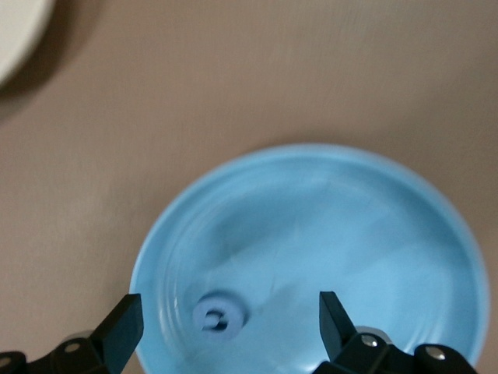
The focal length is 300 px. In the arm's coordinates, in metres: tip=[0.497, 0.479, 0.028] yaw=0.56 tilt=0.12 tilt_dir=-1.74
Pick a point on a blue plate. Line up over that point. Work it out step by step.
Blue plate: pixel (288, 224)
Where the gripper would land: (236, 275)
Gap right in the picture ~ 0.032 m
Gap up in the picture ~ 0.034 m
Picture right, in the arm's axes = (cos(yaw), sin(yaw)) = (cos(0.56), sin(0.56)) = (0.847, 0.531)
Picture up, in the arm's axes = (-sin(yaw), cos(yaw)) = (-0.531, 0.847)
Move = gap right * picture right + gap up * picture up = 0.032 * (0.847, 0.531) + 0.034 * (-0.531, 0.847) = (0.009, 0.046) m
Goal = tip + move = (0.497, 0.479) + (0.009, 0.046) = (0.506, 0.525) m
Distance to move = sqrt(0.009**2 + 0.046**2) = 0.047 m
Lined up already (within 0.02 m)? 0.047 >= 0.02, so no
